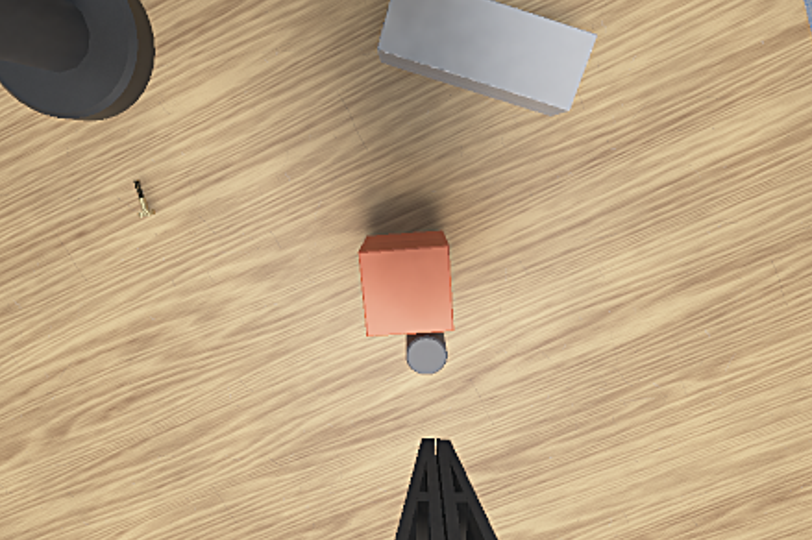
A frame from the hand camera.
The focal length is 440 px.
I need to move sideways to line up with the bolt, and the move is 174 millimetres left.
The up/down offset of the spot at x=561, y=150 from the tool axis, in the gripper's frame, is 106 millimetres up.
Measured from the fingertips, the cylinder is 113 millimetres away.
Seen from the hand camera, aiming at the block at x=483, y=45 calls for a shift up.
In gripper coordinates, the offset from the fingertips to the block at x=406, y=283 is 11 millimetres left, 37 millimetres up and 92 millimetres forward.
